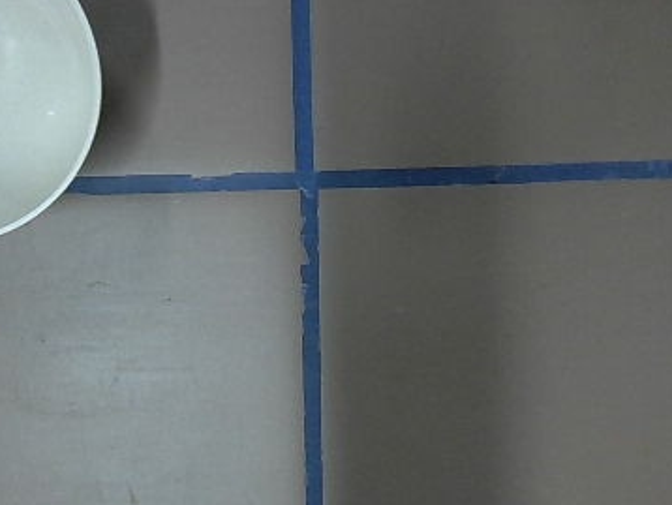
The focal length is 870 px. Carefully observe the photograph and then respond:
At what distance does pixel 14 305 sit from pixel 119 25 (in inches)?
6.51

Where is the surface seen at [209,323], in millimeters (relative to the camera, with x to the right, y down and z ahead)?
(-71, 40, 484)

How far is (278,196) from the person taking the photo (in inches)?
18.78

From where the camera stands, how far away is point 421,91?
0.47 meters

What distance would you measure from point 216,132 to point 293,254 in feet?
0.26

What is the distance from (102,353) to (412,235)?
0.19 meters

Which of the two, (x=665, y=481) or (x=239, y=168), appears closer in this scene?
(x=239, y=168)

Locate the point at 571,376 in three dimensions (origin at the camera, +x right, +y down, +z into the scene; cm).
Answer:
(13.2, 7.0, 50.1)

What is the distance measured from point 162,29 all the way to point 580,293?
27.1cm

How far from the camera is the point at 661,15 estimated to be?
47.7cm

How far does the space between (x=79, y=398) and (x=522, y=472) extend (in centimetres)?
25.7

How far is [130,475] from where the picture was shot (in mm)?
493

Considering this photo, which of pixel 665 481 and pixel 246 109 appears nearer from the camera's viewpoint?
pixel 246 109

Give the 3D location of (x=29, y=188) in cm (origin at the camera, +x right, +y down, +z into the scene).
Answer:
(-15.8, -3.3, 43.7)

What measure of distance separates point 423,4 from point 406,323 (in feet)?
0.57

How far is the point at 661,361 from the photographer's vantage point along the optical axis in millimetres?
503

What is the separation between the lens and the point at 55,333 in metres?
0.48

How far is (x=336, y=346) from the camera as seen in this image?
0.49 meters

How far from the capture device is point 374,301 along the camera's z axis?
19.22 inches

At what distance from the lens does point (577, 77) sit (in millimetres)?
478

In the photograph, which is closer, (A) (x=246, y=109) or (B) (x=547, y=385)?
(A) (x=246, y=109)
